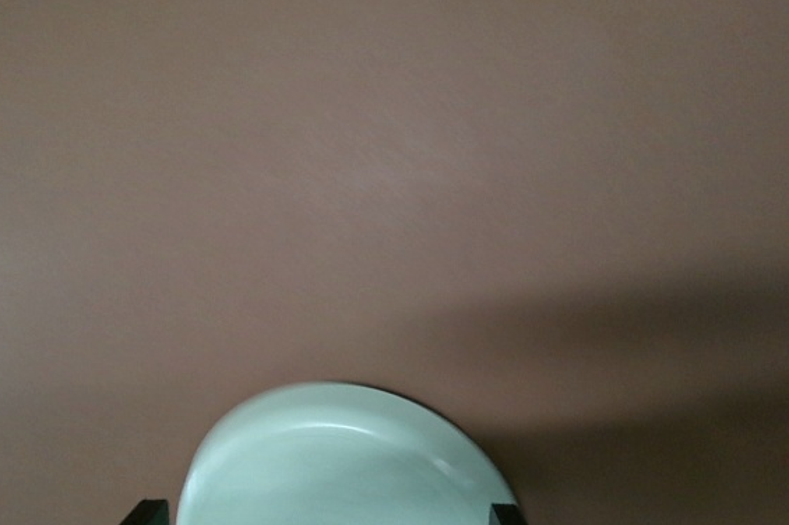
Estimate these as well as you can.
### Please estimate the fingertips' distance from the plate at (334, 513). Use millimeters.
I'd put it at 96mm.

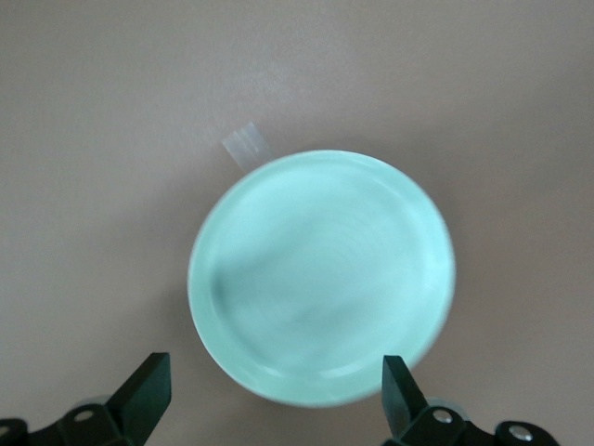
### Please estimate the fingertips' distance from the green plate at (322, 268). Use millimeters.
I'd put it at 93mm.

